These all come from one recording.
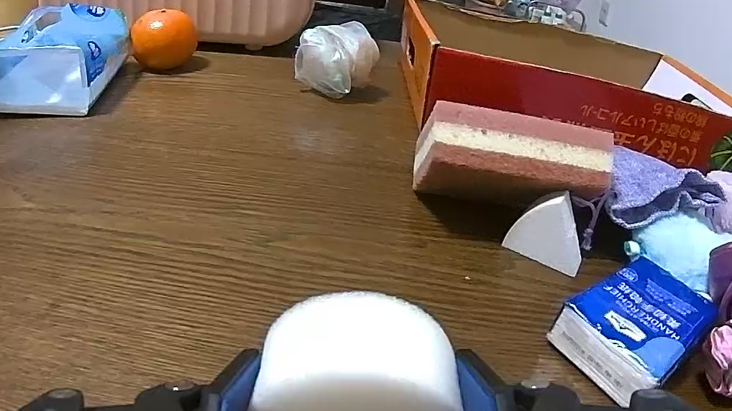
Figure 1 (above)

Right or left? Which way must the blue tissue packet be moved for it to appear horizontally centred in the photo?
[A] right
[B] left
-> B
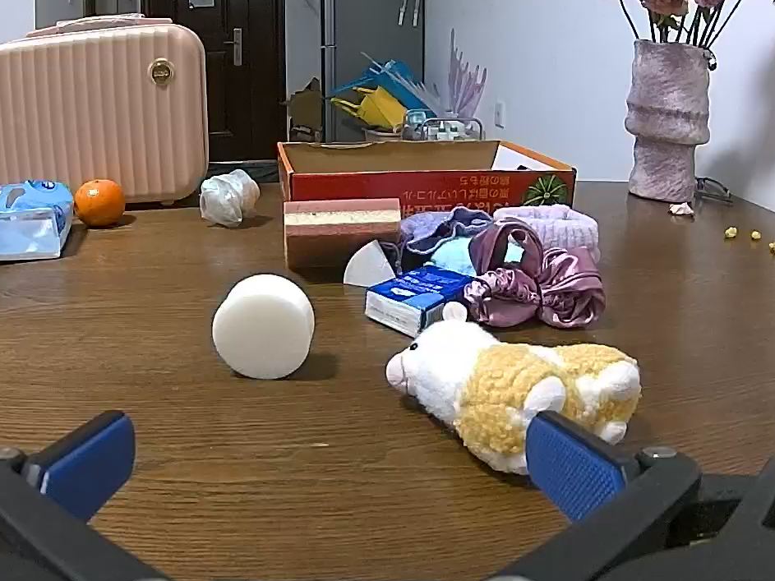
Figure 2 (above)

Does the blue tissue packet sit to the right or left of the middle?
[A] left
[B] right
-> A
